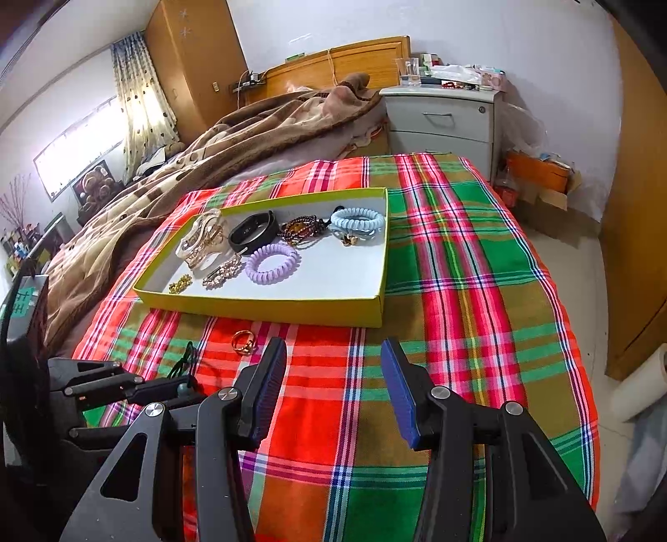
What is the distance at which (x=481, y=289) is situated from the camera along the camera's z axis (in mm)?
180

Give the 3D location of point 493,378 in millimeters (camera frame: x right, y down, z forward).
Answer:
(104, 63, 132)

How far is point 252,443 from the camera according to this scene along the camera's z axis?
0.06 m

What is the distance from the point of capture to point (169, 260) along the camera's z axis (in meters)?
0.29

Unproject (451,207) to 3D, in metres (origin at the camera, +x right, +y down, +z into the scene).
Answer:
(0.133, -0.081, 0.257)

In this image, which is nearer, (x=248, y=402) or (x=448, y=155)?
(x=248, y=402)

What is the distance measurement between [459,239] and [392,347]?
0.540ft

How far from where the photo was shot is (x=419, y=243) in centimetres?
22.7

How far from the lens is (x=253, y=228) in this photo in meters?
0.31

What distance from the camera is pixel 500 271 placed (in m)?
0.18

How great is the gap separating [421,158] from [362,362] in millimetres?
349

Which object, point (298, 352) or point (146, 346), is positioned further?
point (146, 346)

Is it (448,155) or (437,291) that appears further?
(448,155)

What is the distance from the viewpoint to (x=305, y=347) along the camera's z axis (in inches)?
7.19

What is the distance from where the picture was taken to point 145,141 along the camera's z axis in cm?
173.8

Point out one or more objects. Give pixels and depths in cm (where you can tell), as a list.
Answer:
- gold ring (244, 341)
- brown blanket (208, 158)
- plaid cloth (458, 292): 18.4 cm
- grey nightstand (441, 121): 67.1 cm
- light blue spiral tie (357, 220)
- black band (254, 232)

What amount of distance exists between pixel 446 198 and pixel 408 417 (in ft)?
0.89

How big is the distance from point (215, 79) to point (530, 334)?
7.660 ft
